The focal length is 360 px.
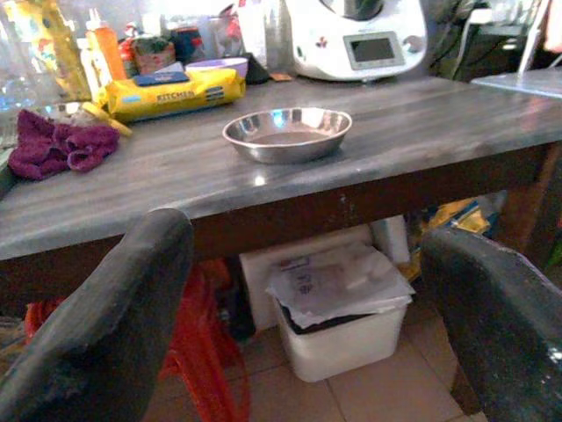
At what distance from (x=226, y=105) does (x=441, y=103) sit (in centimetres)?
37.2

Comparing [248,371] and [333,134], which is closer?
[333,134]

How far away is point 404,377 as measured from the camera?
0.909 metres

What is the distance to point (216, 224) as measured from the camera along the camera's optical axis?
34.6 centimetres

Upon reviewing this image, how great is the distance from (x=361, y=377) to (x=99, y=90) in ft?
2.869

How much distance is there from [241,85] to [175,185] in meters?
0.341

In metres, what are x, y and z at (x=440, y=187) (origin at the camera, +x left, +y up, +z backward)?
(-0.188, 0.026, -0.432)

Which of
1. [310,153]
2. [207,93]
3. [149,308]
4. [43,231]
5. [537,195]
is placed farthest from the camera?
[207,93]

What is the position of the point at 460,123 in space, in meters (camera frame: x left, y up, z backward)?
(-0.232, 0.114, -0.471)

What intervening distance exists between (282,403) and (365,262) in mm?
407

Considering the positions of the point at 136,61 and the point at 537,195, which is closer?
the point at 537,195

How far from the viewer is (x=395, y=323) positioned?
2.825 feet

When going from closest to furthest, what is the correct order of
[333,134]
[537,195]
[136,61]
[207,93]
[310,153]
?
[310,153]
[333,134]
[537,195]
[207,93]
[136,61]

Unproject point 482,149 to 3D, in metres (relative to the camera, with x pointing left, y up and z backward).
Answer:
(-0.226, 0.068, -0.406)

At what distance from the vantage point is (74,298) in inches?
2.50

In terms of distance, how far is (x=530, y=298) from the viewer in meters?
0.065

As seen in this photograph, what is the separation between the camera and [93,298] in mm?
62

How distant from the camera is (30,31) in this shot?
0.694 m

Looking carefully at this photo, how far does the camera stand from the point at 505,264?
0.074 metres

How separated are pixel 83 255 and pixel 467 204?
810 millimetres

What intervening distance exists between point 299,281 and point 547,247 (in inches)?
19.94

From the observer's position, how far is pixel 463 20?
881mm

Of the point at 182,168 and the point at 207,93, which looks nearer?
the point at 182,168
